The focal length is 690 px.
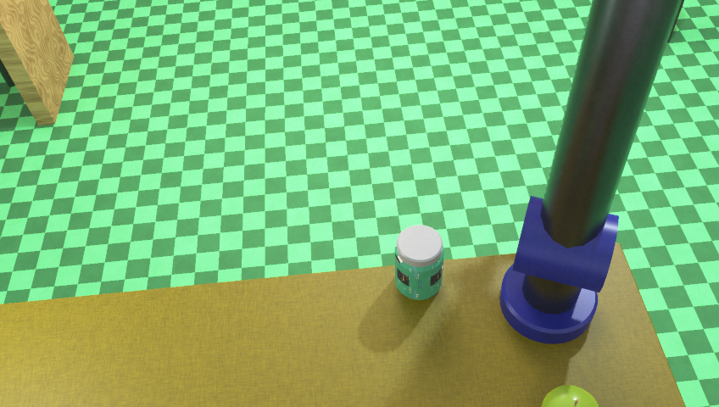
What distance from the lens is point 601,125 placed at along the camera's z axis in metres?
0.657

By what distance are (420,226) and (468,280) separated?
0.390 ft

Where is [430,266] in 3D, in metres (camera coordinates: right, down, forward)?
(0.091, 0.081, 0.883)

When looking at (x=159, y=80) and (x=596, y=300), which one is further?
(x=159, y=80)

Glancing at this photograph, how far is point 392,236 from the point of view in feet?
5.786

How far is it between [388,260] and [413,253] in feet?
2.767

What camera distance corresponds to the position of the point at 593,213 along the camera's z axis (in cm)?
73.6

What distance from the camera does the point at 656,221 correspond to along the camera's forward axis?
68.95 inches

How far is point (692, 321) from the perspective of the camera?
156.9cm

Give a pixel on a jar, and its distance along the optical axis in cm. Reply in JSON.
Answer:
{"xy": [419, 262], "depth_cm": 87.0}

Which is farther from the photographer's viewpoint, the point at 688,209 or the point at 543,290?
the point at 688,209

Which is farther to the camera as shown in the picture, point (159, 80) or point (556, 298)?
point (159, 80)

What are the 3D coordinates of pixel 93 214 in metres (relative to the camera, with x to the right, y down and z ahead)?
(-0.717, 0.029, 1.859)

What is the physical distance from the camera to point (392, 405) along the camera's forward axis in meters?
0.849

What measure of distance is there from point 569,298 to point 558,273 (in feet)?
0.259

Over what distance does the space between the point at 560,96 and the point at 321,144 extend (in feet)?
2.389

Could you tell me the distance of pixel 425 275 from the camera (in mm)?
891

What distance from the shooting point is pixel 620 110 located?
643mm
